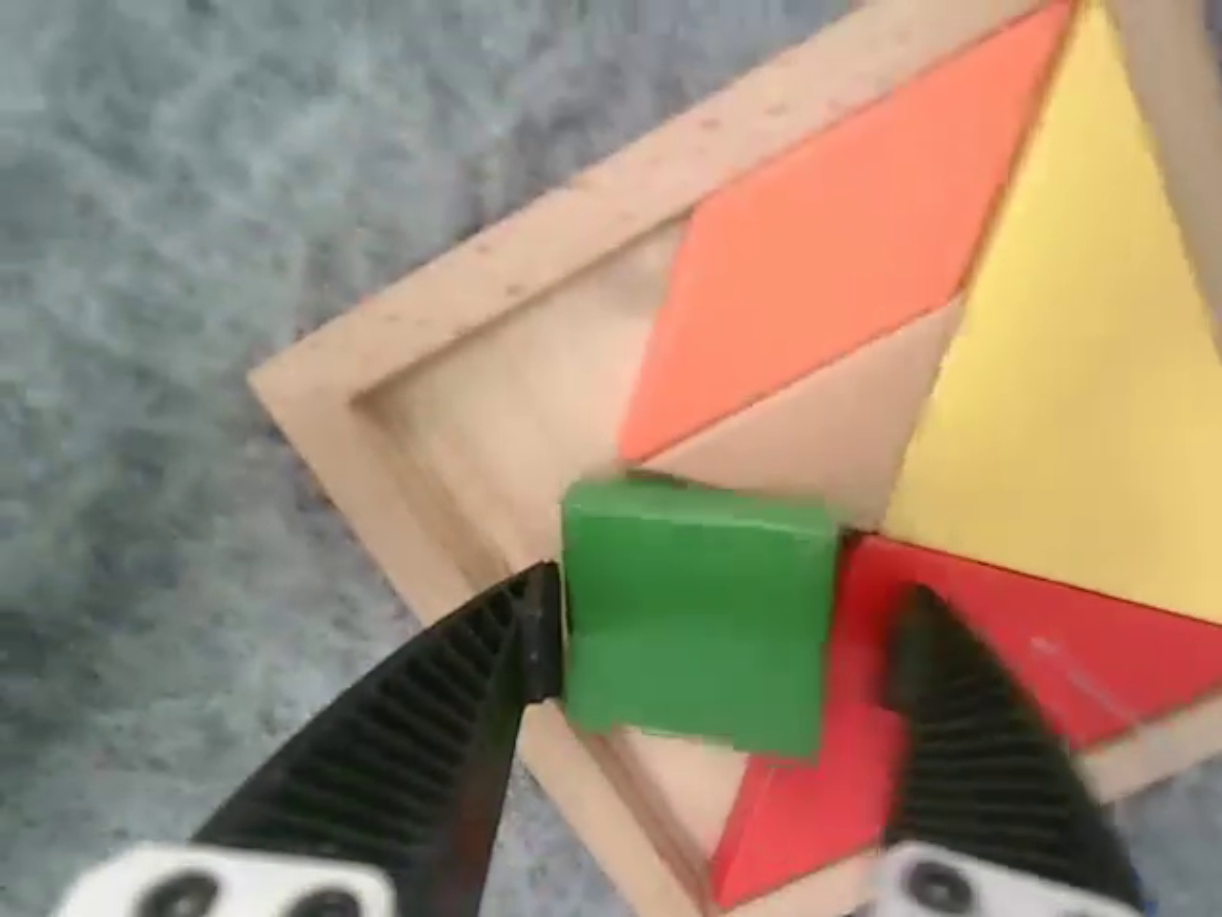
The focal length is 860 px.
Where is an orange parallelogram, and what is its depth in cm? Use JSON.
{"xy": [841, 251], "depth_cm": 11.0}
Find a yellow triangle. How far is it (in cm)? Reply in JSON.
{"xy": [1070, 383], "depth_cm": 11.5}
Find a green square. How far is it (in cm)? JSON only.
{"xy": [697, 612], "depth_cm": 11.8}
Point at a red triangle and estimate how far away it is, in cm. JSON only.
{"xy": [1012, 619], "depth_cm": 12.7}
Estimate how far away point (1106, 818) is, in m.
0.082
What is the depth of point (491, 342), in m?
0.123
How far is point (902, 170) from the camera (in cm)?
10.7
